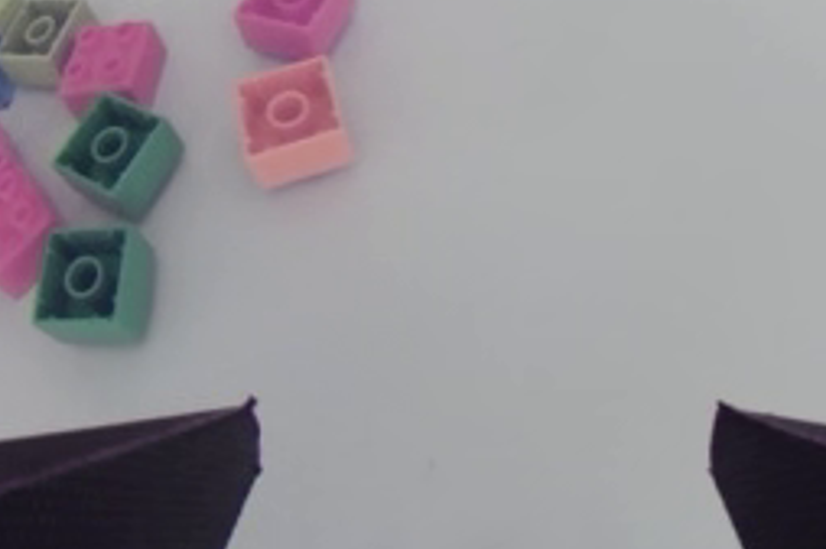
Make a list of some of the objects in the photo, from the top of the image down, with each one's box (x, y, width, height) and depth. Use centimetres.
pink toy brick: [59, 23, 107, 94], 23.5 cm
pink toy brick: [237, 58, 117, 130], 23.0 cm
teal toy brick: [55, 94, 130, 127], 21.5 cm
teal toy brick: [33, 224, 123, 120], 19.5 cm

